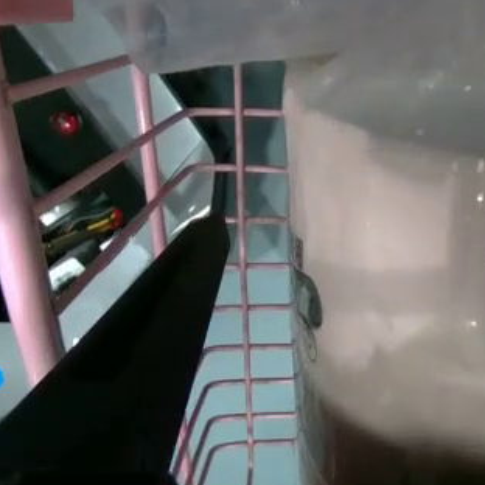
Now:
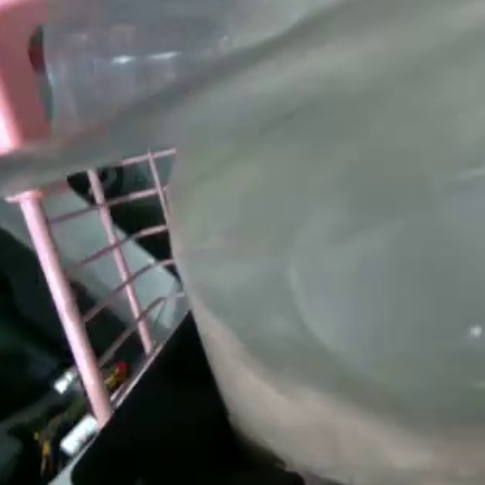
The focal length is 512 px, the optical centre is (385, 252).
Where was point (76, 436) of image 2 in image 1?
[57, 273]
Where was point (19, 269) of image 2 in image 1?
[17, 70]
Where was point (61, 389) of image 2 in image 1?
[46, 222]
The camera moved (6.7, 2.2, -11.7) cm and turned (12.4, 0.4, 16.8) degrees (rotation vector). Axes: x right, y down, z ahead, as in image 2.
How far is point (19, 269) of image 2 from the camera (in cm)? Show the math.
Same point in image 1: (17, 70)
Lens distortion: too large to triangulate
Depth ≈ 65.8 cm
